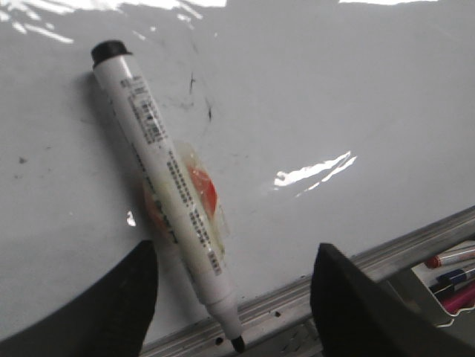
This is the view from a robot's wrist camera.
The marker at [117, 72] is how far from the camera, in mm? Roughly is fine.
138 millimetres
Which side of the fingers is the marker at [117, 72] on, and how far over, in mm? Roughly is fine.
44 millimetres left
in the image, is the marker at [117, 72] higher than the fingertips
yes
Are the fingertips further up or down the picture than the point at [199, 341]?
up
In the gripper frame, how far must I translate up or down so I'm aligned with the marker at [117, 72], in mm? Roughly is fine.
55 millimetres up
